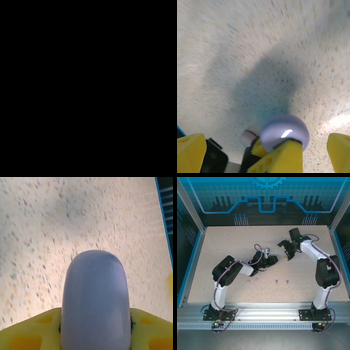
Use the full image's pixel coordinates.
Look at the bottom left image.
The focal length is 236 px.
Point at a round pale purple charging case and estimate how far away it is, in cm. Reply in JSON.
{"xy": [94, 309], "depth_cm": 6.2}
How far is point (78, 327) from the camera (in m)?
0.061
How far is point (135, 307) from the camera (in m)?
0.298
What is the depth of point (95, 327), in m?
0.060
